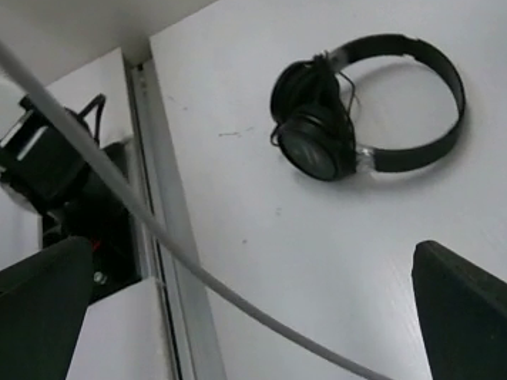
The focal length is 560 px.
Give the position of the small black headphones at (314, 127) in the camera frame (x right, y down, z forward), in centimeters.
(3.5, -4.3, 46.1)

